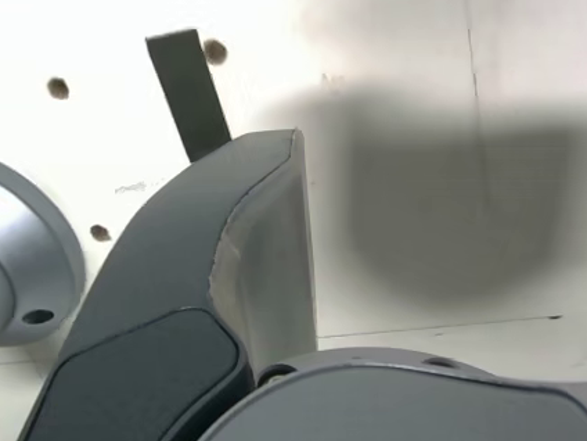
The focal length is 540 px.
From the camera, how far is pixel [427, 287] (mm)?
Around 236 millimetres.
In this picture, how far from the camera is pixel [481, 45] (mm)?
Around 177 millimetres.
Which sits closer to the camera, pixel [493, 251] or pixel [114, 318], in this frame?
Pixel [114, 318].
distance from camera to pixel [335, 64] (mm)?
Around 186 millimetres.
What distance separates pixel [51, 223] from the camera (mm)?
Around 229 millimetres.
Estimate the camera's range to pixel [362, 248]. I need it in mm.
Around 228 millimetres.
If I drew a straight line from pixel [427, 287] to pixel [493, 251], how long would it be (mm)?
Around 32 millimetres.
